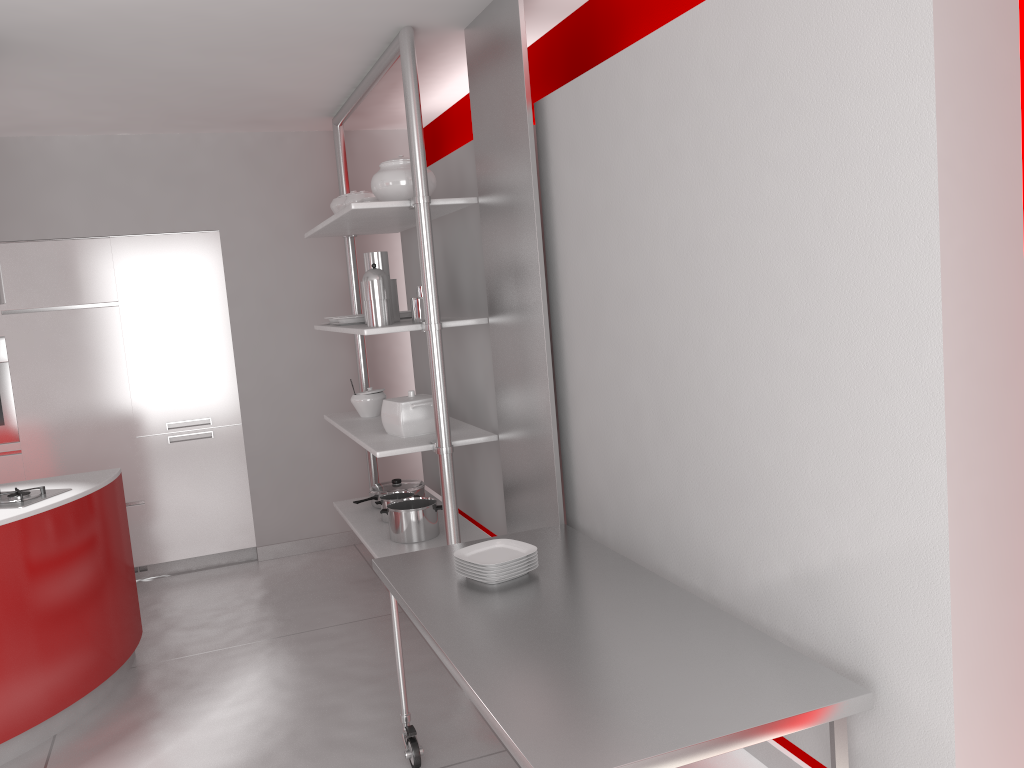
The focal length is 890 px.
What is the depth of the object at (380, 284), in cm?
405.4
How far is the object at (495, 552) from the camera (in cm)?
273.0
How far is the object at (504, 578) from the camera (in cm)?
273.6
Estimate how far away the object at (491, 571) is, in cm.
273.5
